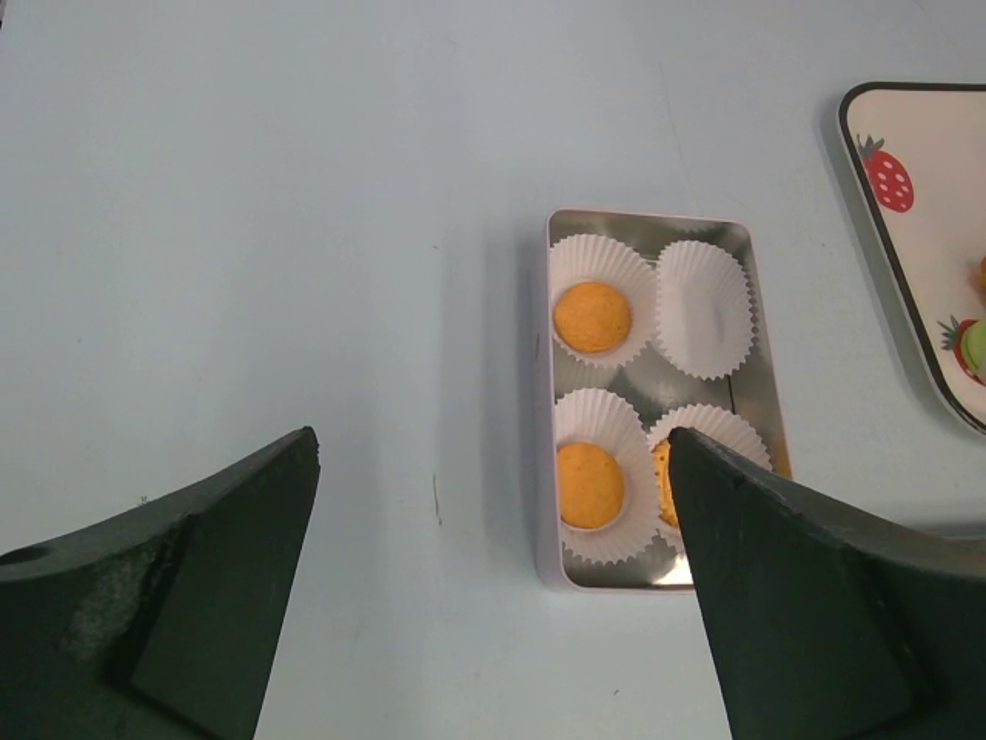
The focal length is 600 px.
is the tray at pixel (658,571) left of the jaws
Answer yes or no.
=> no
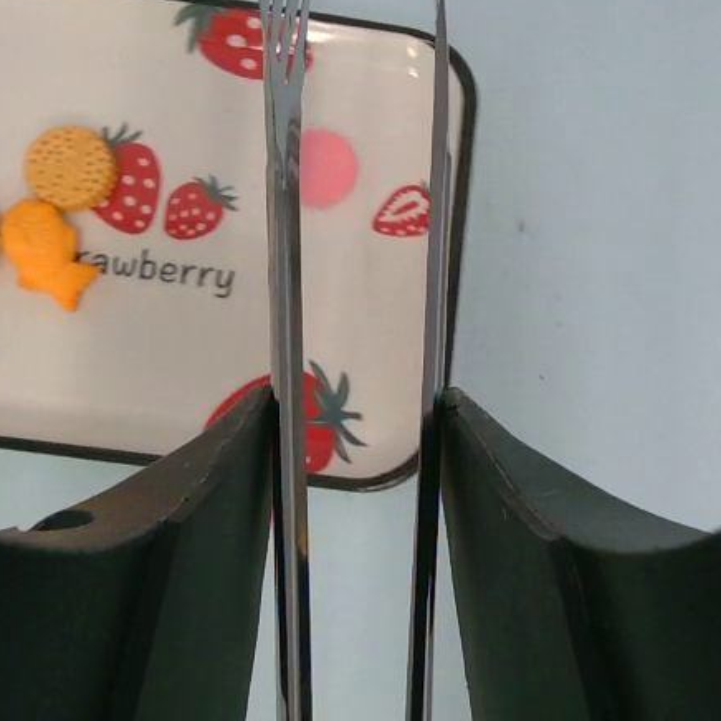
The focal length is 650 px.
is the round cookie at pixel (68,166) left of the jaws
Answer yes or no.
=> yes
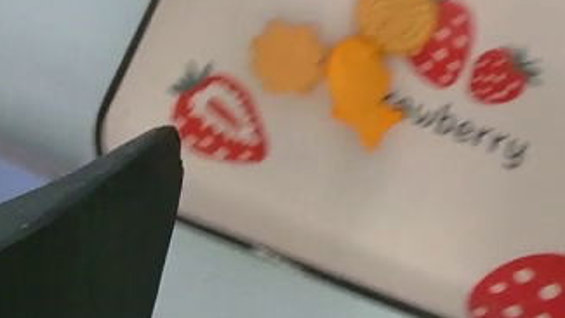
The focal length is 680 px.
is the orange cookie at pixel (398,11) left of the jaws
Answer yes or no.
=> no
